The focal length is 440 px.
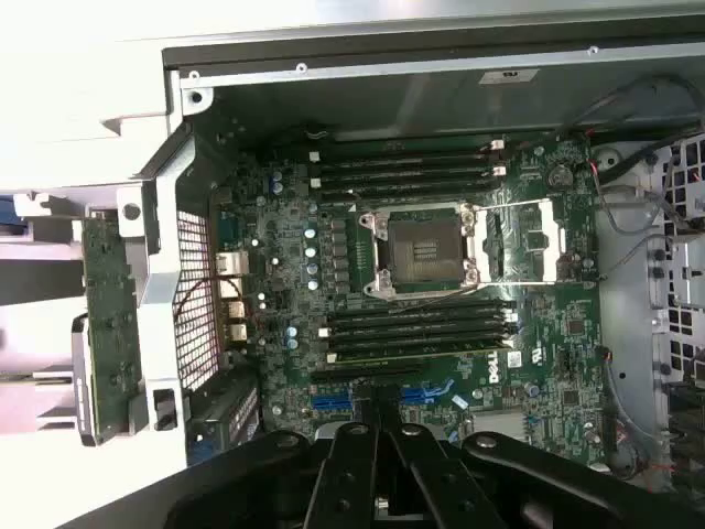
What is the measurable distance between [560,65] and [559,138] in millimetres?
159

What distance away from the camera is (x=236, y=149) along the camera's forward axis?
0.306 metres

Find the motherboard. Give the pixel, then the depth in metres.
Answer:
(441,187), 0.350 metres

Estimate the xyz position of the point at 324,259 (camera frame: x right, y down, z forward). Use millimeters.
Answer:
(-22, -8, 350)

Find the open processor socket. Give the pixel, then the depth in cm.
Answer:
(425, 249), 35.0 cm

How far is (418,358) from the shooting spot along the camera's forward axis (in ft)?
1.160

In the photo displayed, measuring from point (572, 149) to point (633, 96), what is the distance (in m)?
0.081

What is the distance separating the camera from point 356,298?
1.154 ft

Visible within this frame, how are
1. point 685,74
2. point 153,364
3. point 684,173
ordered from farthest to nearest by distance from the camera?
point 684,173, point 685,74, point 153,364

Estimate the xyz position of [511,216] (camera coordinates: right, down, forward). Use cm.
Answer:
(13.1, -4.3, 35.2)

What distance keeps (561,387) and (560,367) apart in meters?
0.017

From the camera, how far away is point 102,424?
297 mm

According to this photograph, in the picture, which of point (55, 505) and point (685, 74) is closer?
point (685, 74)

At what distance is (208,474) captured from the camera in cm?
8.8

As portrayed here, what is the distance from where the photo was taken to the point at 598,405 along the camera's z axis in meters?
0.359

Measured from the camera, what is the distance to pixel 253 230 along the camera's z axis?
34.9 cm

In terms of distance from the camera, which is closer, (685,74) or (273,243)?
(685,74)

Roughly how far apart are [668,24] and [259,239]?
0.927 feet

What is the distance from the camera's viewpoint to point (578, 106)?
297mm

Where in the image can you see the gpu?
[110, 313]
